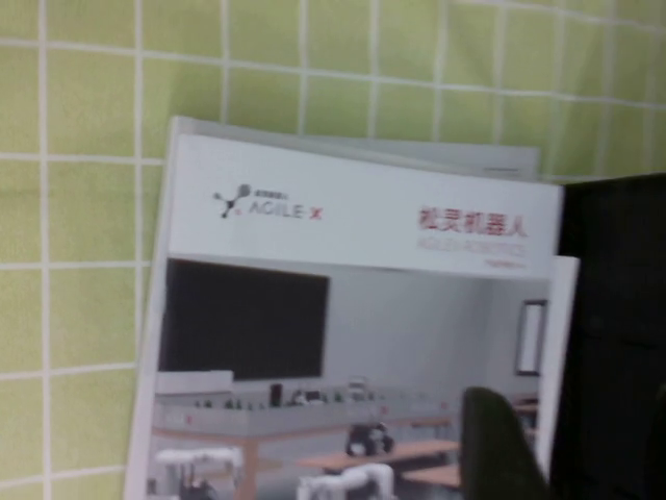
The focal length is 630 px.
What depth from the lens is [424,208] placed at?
329 millimetres

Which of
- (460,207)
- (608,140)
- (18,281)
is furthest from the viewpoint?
(608,140)

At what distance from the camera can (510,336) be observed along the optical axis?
0.35 metres

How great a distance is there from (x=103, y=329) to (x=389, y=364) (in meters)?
0.14

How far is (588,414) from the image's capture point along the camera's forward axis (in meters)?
0.35

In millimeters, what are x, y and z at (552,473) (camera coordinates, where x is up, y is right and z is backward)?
(-126, 132, -369)

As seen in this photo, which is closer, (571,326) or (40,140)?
(40,140)

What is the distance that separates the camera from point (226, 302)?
288 mm

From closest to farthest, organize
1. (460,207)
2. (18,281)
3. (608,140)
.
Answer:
(18,281), (460,207), (608,140)

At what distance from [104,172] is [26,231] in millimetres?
43

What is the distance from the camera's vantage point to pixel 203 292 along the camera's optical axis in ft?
0.93

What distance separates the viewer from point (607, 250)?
338 millimetres

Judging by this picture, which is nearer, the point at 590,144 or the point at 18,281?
the point at 18,281

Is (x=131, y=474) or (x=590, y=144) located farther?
(x=590, y=144)

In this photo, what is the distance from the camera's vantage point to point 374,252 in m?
0.32

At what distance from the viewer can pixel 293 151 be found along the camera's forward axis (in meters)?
0.30

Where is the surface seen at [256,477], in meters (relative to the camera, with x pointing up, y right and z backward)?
(-0.104, -0.032, -0.298)

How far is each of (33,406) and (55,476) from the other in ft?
0.11

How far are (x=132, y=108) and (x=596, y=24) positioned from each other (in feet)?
0.94

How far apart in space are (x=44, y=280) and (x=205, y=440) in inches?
4.03

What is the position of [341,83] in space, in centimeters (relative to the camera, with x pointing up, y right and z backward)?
(9.2, 0.9, -33.4)

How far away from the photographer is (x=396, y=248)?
1.060 feet

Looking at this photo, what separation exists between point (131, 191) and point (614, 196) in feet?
0.81
